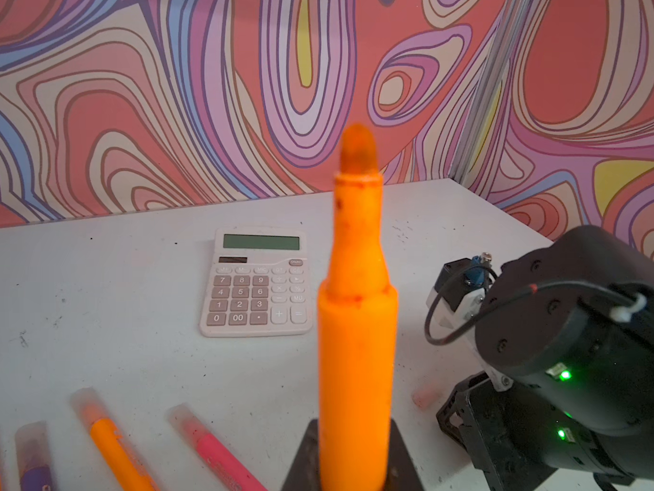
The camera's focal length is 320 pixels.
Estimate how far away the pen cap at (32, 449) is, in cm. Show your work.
Real size ≈ 3.2 cm
Edge pixels: (29, 424), (35, 467)
Size in pixels = √((35 − 29)² + (467 − 424)²) = 43 px
Depth = focal length × real size / size in pixels = 320 × 3.2 / 43 = 23.8 cm
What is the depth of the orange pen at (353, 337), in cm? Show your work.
Real size ≈ 1.4 cm
Edge pixels: (318, 337), (396, 337)
Size in pixels = 396 − 318 = 78 px
Depth = focal length × real size / size in pixels = 320 × 1.4 / 78 = 5.7 cm
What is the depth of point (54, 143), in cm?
43.1
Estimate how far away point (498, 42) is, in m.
0.72
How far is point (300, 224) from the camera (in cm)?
54.1
